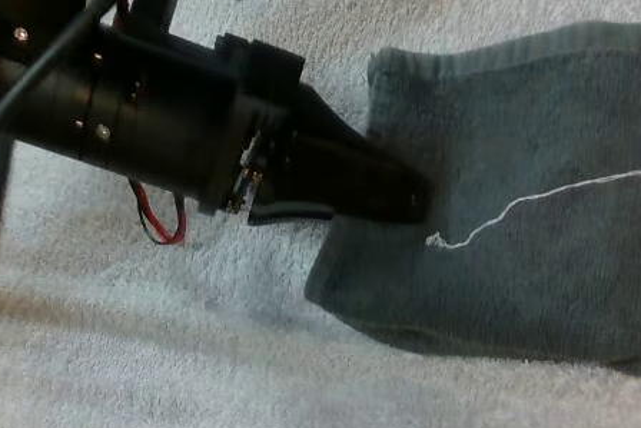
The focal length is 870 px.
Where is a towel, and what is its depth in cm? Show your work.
Pixel: (550, 139)
Opposite edges: (488, 353), (512, 42)
Apparent size = sqrt((512 - 488)^2 + (353 - 42)^2) = 312 px
Actual size ≈ 14.6 cm
Depth = focal length * actual size / apparent size = 870 * 14.6 / 312 = 40.7 cm
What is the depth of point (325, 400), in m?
0.41
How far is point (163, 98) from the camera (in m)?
0.31
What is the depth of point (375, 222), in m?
0.40
